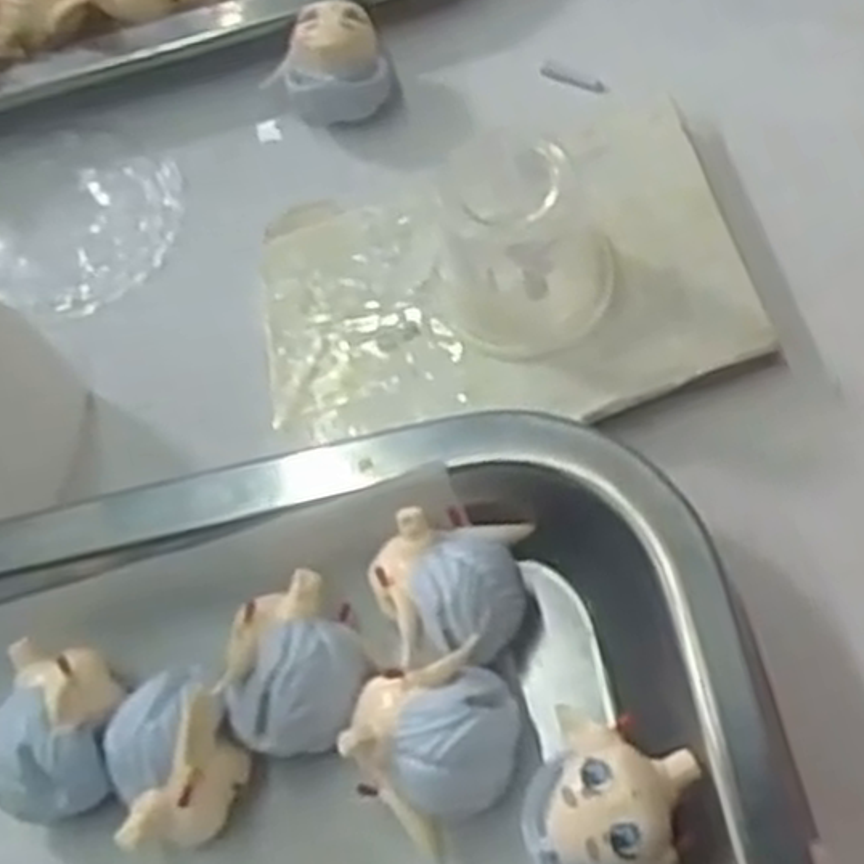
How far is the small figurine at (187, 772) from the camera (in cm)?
20.4
